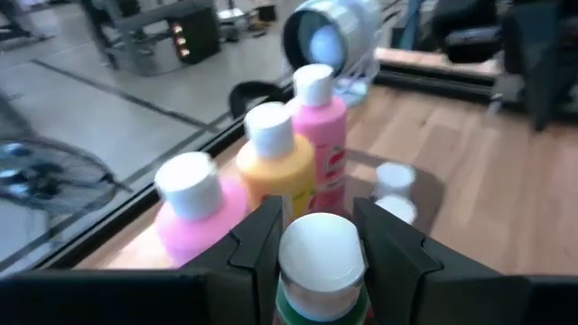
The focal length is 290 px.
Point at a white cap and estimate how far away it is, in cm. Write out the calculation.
Pixel: (187, 181)
Endpoints: (176, 156), (206, 216)
Span in pixels = sqrt((206 - 176)**2 + (216 - 156)**2) = 67 px
Physical span ~ 3.3 cm
Depth = focal length * physical span / span in pixels = 290 * 3.3 / 67 = 14.3 cm
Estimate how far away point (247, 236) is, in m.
0.07
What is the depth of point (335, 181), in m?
0.25
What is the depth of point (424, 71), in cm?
53.5
